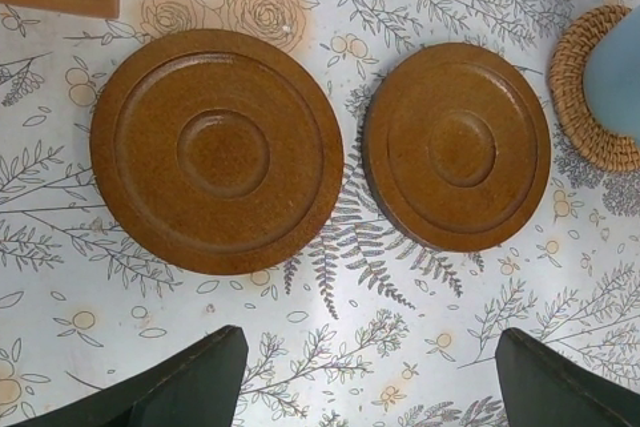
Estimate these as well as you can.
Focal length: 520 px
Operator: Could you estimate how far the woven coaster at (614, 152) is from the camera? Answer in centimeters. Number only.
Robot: 31.3
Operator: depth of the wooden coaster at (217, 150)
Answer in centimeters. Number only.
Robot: 23.2
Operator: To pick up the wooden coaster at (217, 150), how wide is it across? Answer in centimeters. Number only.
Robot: 10.7
